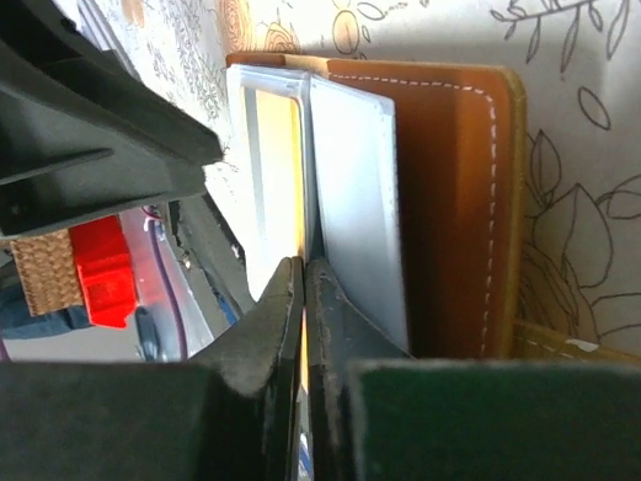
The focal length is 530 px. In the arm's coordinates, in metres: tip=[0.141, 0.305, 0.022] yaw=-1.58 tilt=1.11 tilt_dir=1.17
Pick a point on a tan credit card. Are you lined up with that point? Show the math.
Tan credit card: pixel (277, 171)
Spot straight below the gripper: (362, 248)
Error right in the picture ≈ -0.015 m
Error up in the picture ≈ 0.024 m
Picture right, in the arm's axes = (cos(yaw), sin(yaw)) = (cos(-1.58), sin(-1.58)) = (-0.009, -1.000)
Picture up, in the arm's axes = (-sin(yaw), cos(yaw)) = (1.000, -0.009)
Move = error right * picture right + error up * picture up = -0.015 * (-0.009, -1.000) + 0.024 * (1.000, -0.009) = (0.024, 0.015) m
Target = tip + move = (0.141, 0.305) + (0.024, 0.015) = (0.165, 0.320) m
Distance to move = sqrt(0.024^2 + 0.015^2) = 0.028 m
Lined up (within 0.02 m)? 0.028 >= 0.02, so no
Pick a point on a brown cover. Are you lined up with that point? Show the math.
Brown cover: pixel (454, 207)
Spot straight below the gripper: (362, 248)
Error right in the picture ≈ 0.045 m
Error up in the picture ≈ 0.041 m
Picture right, in the arm's axes = (cos(yaw), sin(yaw)) = (cos(-1.58), sin(-1.58)) = (-0.009, -1.000)
Picture up, in the arm's axes = (-sin(yaw), cos(yaw)) = (1.000, -0.009)
Move = error right * picture right + error up * picture up = 0.045 * (-0.009, -1.000) + 0.041 * (1.000, -0.009) = (0.041, -0.045) m
Target = tip + move = (0.141, 0.305) + (0.041, -0.045) = (0.182, 0.260) m
Distance to move = sqrt(0.041^2 + (-0.045)^2) = 0.061 m
Lined up (within 0.02 m)? 0.061 >= 0.02, so no
